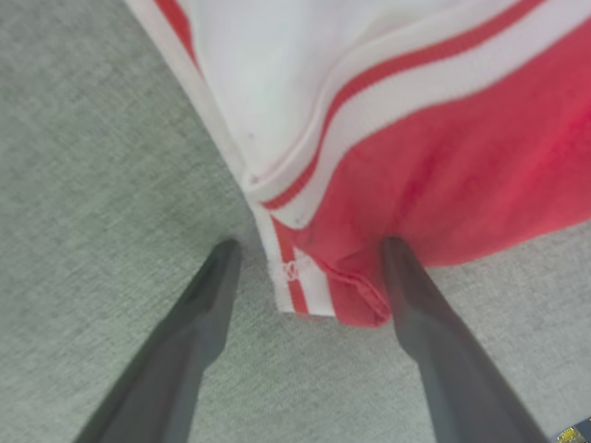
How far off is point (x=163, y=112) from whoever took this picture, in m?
0.078 m
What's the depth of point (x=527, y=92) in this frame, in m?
0.076 m
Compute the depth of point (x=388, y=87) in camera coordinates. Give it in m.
0.076 m
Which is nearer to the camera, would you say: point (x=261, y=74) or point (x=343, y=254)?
point (x=261, y=74)
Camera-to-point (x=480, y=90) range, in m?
0.076 m
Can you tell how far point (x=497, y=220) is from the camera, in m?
0.089 m
